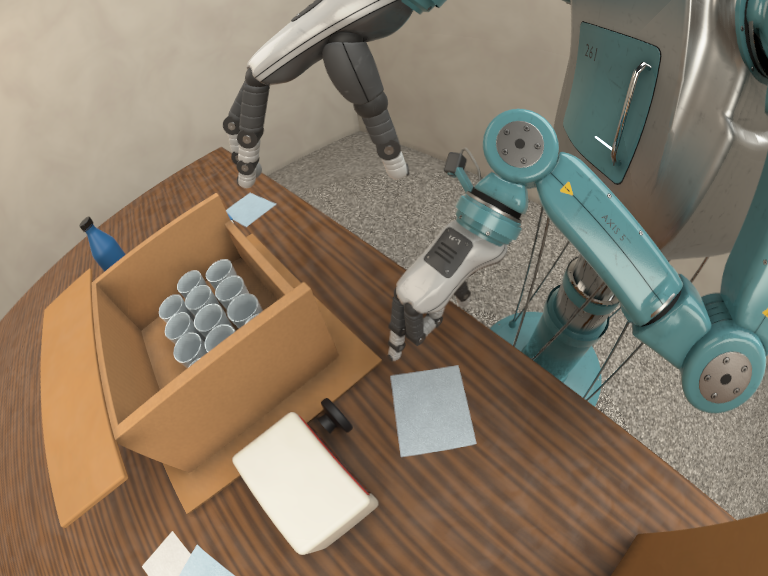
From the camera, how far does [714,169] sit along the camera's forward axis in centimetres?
18.7

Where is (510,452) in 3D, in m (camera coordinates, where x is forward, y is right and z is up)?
(0.367, 0.165, -0.215)

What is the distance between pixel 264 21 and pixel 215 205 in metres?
2.075

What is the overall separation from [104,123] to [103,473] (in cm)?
215.2

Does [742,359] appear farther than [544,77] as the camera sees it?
No

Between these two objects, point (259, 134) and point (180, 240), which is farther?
point (180, 240)

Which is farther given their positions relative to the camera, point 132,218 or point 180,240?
point 132,218

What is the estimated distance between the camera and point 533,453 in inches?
14.18

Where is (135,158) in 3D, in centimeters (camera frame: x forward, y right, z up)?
(157.8, -162.5, 84.7)

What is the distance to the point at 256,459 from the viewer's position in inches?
12.11

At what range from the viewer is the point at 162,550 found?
0.286 meters

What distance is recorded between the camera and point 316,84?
2214 millimetres

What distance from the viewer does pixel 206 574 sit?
27.2cm

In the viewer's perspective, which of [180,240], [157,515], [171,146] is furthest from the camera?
[171,146]

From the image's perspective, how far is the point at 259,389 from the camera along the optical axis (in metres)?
0.385

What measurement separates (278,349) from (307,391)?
10.7cm

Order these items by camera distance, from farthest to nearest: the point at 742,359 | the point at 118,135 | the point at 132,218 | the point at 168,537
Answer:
the point at 118,135 > the point at 132,218 > the point at 168,537 > the point at 742,359

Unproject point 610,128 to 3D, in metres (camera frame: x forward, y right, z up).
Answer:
(0.309, 0.288, 0.203)

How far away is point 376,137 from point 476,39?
1870 mm

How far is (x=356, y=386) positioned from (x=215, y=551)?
326 mm

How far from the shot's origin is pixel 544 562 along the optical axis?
0.263 metres

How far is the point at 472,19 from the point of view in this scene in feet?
4.405

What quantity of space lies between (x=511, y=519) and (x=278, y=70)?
0.492m
